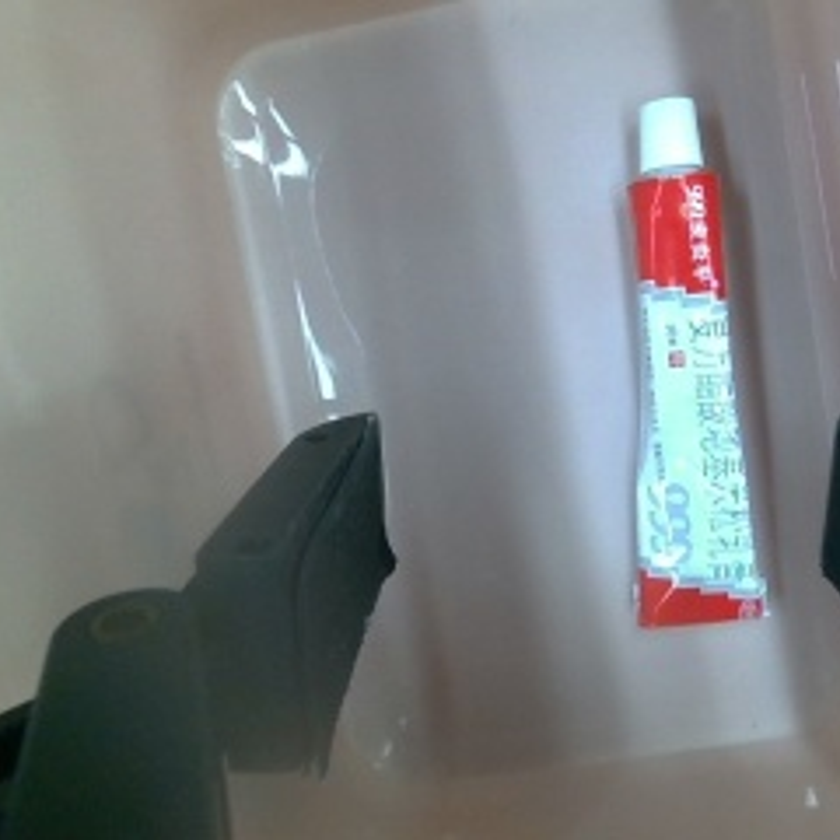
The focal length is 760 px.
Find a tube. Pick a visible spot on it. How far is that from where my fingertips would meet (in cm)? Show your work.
Where the fingertips would meet: at (597, 463), depth ≈ 11.2 cm
Tube: at (698, 390), depth ≈ 18.6 cm
Ahead = object depth - fingertip depth = 18.6 - 11.2 = 7.4 cm
Right of the fingertips ≈ 3.0 cm
Down from the fingertips ≈ -1.4 cm
Distance = sqrt(ahead^2 + right^2 + down^2) = sqrt(7.4^2 + 3.0^2 + (-1.4)^2) = 8.1 cm
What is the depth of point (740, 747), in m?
0.21
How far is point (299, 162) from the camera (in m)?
0.20
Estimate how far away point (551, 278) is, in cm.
19.8
